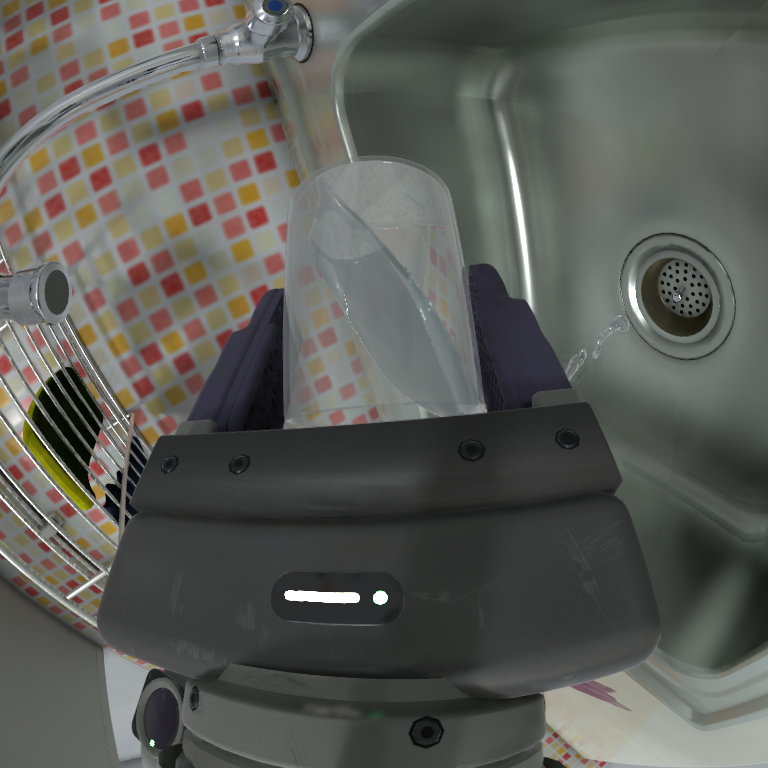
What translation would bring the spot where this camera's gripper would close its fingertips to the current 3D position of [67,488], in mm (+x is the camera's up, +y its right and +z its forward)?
(-94, -184, 6)

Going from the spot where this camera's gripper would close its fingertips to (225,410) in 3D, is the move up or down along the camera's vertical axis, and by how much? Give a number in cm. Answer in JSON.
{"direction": "down", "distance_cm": 4.0}

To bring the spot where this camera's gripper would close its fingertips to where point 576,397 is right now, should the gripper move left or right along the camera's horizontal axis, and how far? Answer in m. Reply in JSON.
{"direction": "right", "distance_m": 0.046}

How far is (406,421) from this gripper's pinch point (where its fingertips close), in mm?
90

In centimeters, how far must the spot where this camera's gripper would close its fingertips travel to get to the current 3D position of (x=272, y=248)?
23.8

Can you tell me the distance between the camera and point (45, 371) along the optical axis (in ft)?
0.83

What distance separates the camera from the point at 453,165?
0.28 m

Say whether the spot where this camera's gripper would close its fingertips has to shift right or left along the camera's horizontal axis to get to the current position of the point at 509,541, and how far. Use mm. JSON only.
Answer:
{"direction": "right", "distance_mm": 20}

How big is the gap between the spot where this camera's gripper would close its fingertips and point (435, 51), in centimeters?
22.6

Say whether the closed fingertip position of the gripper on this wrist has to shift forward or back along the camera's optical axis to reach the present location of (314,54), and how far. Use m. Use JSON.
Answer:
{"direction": "forward", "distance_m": 0.047}

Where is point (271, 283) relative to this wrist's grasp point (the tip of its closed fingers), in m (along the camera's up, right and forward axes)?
(0.068, -0.111, 0.201)

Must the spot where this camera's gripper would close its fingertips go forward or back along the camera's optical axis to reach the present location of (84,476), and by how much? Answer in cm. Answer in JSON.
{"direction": "forward", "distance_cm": 3.5}

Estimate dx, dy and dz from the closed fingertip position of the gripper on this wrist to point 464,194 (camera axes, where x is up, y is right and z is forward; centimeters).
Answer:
(13.8, 7.4, 15.1)

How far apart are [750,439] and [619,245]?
0.683 ft

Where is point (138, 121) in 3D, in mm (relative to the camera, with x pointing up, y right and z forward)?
(233, -218, 220)

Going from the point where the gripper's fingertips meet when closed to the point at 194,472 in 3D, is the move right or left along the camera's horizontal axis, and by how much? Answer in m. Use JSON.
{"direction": "left", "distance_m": 0.036}

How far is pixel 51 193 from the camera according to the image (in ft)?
0.66

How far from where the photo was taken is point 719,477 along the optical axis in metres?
0.25

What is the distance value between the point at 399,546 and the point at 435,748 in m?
0.03

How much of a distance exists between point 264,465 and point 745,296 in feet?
1.04
